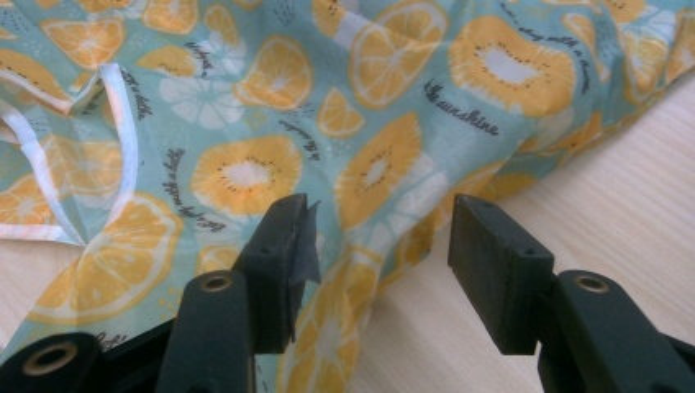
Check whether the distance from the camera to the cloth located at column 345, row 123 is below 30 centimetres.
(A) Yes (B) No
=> (A) Yes
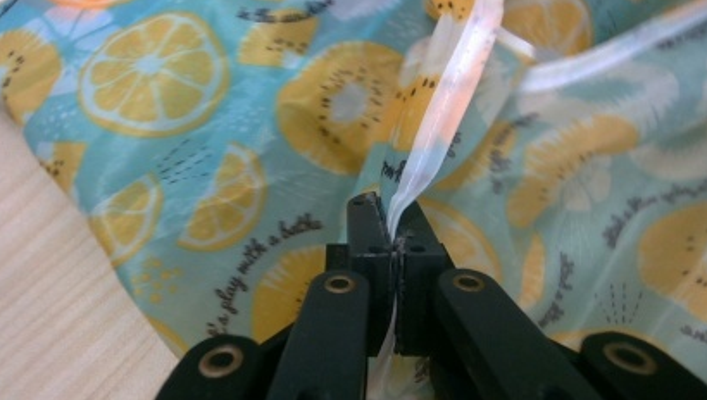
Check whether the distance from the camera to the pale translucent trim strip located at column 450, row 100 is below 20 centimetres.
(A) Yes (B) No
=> (A) Yes
